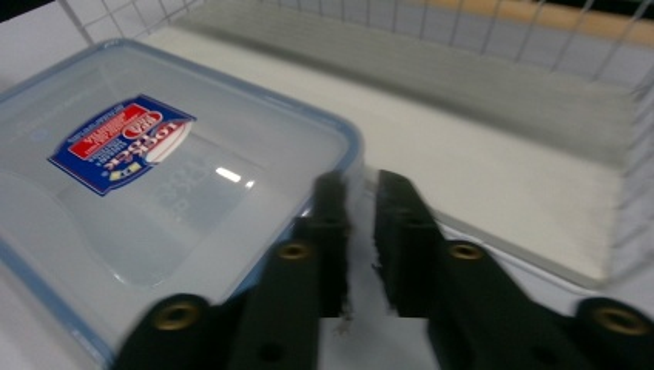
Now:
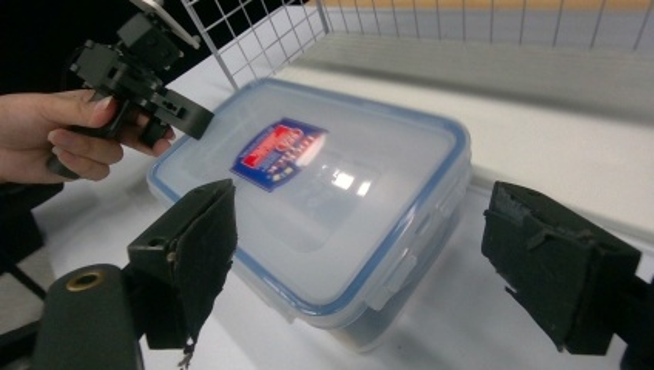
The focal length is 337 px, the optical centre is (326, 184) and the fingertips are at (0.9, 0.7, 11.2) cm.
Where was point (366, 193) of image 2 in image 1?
[246, 193]
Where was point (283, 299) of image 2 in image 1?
[97, 365]
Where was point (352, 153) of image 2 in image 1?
[231, 145]
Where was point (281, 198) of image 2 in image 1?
[121, 202]
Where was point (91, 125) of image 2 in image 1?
out of view
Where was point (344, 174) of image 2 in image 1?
[220, 170]
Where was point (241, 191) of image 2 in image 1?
[60, 193]
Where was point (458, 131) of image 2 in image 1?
[352, 133]
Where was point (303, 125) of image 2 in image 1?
[164, 108]
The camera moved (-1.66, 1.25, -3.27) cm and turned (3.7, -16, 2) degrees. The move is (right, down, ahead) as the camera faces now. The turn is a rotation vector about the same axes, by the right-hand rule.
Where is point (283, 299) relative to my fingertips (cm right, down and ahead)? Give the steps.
Match in image 1: (97, 365)
Lens distortion: small
Corrected for the turn = (97, 365) rotated by (-3.7, 16, -2) degrees = (216, 374)
Parallax in y = 374 − 299 = 75 px
Pixels from centre = 374 − 184 = 190 px
Depth = (focal length × move down − pixels from centre × move ahead) / parallax = (337 × 1.25 − 190 × (-3.27)) / 75 = (421.25 − (-621.3)) / 75 = 1042.55 / 75 = 13.9 cm
Right of the camera = (x − centre x) × depth / focal length = (283 − 326) × 13.9 / 337 = -1.8 cm
Down from the camera = (y − centre y) × depth / focal length = (299 − 184) × 13.9 / 337 = 4.7 cm
Offset = (right, down, depth) − fingertips = (-1.8, 4.7, 13.9) − (0.9, 0.7, 11.2) = (-2.7, 4.0, 2.7) cm
Is that point where the fingertips would close? no
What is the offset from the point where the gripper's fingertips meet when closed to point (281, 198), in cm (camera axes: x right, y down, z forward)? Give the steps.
Match in image 1: (121, 202)
Lens distortion: small
Corrected for the turn = (121, 202) rotated by (-3.7, 16, -2) degrees = (234, 226)
Parallax in x = 234 − 281 = -47 px
Pixels from centre = 234 − 326 = -92 px
Depth = (focal length × move right − pixels from centre × move ahead) / parallax = (337 × (-1.66) − (-92) × (-3.27)) / (-47) = (-559.42 − 300.84) / (-47) = -860.26 / (-47) = 18.3 cm
Right of the camera = (x − centre x) × depth / focal length = (281 − 326) × 18.3 / 337 = -2.4 cm
Down from the camera = (y − centre y) × depth / focal length = (198 − 184) × 18.3 / 337 = 0.8 cm
Offset = (right, down, depth) − fingertips = (-2.4, 0.8, 18.3) − (0.9, 0.7, 11.2) = (-3.3, 0.1, 7.1) cm
Is that point where the fingertips would close? no
